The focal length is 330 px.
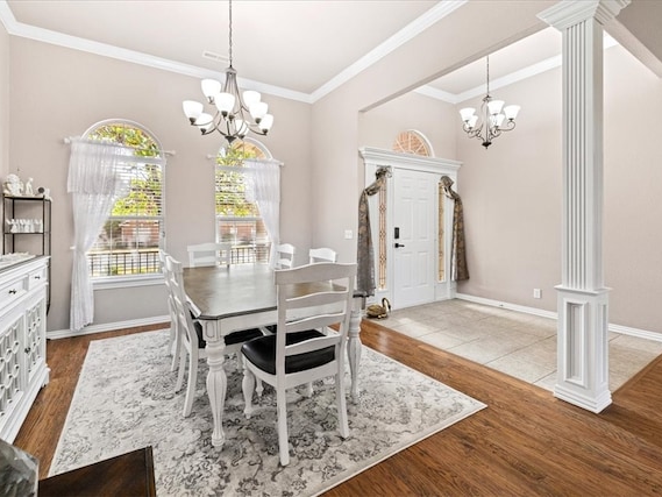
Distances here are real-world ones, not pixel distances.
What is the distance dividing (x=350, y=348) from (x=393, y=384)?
604mm

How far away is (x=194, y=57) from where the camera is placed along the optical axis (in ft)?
13.3

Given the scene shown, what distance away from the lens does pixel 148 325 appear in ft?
13.4

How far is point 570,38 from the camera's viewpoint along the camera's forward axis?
7.48 ft

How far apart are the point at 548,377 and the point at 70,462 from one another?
10.7 ft

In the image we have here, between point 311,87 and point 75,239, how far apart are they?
144 inches

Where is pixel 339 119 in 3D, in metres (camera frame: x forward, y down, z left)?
(4.65, -1.83, -0.11)

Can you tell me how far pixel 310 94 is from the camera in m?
5.15

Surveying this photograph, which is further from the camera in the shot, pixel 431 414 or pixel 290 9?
pixel 290 9

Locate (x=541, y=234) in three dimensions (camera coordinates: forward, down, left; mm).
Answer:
(4474, -189, -2864)

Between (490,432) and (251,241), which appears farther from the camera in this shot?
(251,241)

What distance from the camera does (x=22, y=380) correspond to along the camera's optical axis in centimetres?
208

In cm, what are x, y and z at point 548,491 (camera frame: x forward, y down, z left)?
(153, 113, -101)

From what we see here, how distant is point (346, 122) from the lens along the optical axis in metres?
4.51

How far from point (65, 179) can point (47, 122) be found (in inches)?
24.4

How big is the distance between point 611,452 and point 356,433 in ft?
4.55

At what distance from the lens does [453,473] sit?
1.65 m

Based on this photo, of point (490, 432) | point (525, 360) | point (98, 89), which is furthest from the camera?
point (98, 89)

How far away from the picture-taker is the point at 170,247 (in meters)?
4.18

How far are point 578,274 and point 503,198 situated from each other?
295cm

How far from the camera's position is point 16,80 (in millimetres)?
3412

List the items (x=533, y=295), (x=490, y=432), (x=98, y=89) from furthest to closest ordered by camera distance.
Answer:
1. (x=533, y=295)
2. (x=98, y=89)
3. (x=490, y=432)

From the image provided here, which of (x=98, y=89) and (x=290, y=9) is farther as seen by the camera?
(x=98, y=89)
